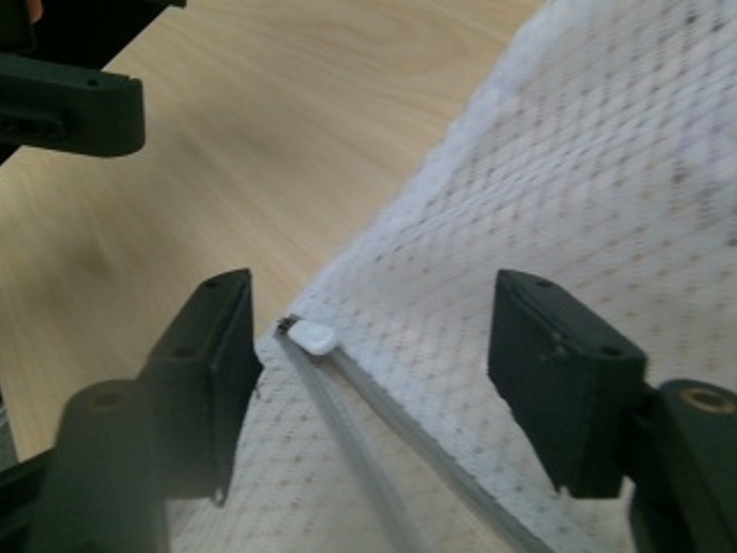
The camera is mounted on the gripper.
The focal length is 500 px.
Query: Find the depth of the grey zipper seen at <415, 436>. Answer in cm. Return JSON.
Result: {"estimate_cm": 14.4}
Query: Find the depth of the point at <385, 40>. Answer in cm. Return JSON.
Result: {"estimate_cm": 23.4}
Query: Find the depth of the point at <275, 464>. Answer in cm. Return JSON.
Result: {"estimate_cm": 15.5}
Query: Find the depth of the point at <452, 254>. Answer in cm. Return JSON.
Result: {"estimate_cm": 16.7}
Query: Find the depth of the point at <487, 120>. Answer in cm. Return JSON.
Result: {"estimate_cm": 16.7}
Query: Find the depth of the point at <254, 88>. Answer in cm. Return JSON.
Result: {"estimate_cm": 25.7}
